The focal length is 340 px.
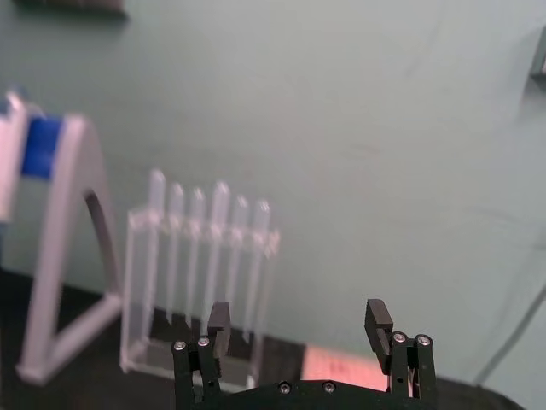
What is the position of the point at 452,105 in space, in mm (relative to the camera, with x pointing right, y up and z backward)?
(351, 195, -650)

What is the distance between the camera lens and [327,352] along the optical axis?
14.95 inches

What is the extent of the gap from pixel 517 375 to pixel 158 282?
2.926 ft

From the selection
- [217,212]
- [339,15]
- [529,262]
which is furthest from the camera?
[529,262]

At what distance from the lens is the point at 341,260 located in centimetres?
76.9

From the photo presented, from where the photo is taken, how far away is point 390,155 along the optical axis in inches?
27.14

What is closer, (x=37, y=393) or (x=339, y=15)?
(x=37, y=393)

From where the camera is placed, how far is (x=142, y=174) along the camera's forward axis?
2.627ft

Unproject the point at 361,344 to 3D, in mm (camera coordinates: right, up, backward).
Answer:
(219, -341, -823)

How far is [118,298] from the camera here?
49.7cm

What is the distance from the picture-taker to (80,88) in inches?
30.62

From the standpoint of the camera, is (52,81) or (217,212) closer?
(217,212)

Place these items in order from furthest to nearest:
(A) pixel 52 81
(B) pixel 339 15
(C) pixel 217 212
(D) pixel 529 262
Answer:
(A) pixel 52 81, (D) pixel 529 262, (B) pixel 339 15, (C) pixel 217 212

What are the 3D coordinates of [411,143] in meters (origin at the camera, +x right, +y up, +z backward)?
(0.281, 0.127, -0.676)

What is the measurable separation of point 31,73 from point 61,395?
0.759 meters

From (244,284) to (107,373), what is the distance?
1.539 feet

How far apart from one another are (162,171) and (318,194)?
36.8cm

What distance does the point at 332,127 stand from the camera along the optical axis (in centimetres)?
70.0

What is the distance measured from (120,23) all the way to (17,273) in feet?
1.793

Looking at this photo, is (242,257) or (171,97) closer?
(171,97)

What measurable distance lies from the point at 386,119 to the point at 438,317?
46.6 cm

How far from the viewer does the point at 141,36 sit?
72.5cm

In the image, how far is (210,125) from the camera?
74.5cm
